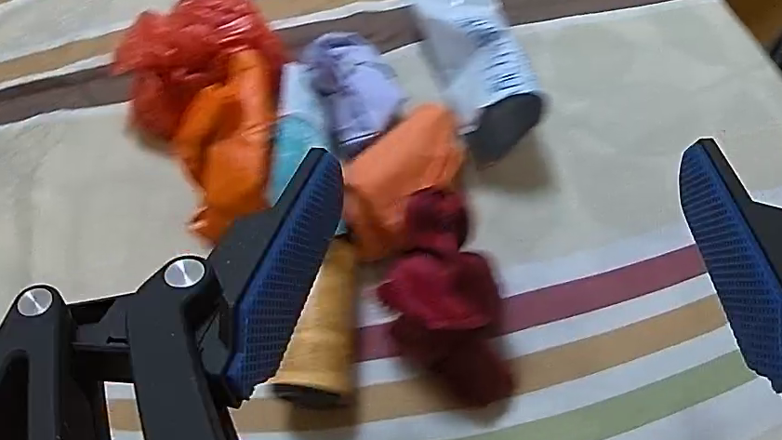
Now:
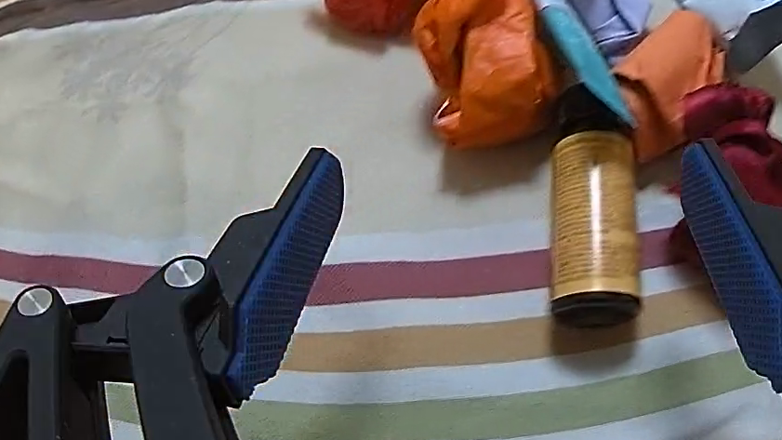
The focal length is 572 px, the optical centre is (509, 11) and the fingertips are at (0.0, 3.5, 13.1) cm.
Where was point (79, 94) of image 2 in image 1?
out of view
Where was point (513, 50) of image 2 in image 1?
[242, 163]
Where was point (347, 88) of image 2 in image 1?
[148, 190]
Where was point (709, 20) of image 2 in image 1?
[453, 112]
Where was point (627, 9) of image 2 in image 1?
[369, 109]
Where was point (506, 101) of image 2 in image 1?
[238, 210]
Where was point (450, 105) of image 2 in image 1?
[202, 212]
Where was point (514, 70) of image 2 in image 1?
[242, 182]
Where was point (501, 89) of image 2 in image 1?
[232, 199]
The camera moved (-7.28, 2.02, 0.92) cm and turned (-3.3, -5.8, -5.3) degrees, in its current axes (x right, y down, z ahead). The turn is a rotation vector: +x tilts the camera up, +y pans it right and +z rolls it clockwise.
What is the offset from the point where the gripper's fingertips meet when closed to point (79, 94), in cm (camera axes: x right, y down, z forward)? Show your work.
Match in image 1: out of view, so can't triangulate
Estimated depth: about 18.7 cm
Right of the camera: about -18.0 cm
Down from the camera: about 3.4 cm
Offset = (right, down, depth) - fingertips = (-18.0, 3.4, 18.7) - (0.0, 3.5, 13.1) = (-18.0, -0.1, 5.6) cm
Between the fingers? no
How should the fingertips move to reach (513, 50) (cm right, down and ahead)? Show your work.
Match in image 1: (242, 163)
Lens distortion: too large to triangulate
Estimated depth: about 16.5 cm
Right of the camera = (x - centre x) * depth / focal length = (513 - 509) * 16.5 / 572 = 0.1 cm
Down from the camera = (y - centre y) * depth / focal length = (50 - 11) * 16.5 / 572 = 1.1 cm
Offset = (right, down, depth) - fingertips = (0.1, 1.1, 16.5) - (0.0, 3.5, 13.1) = (0.1, -2.4, 3.4) cm
Between the fingers? no
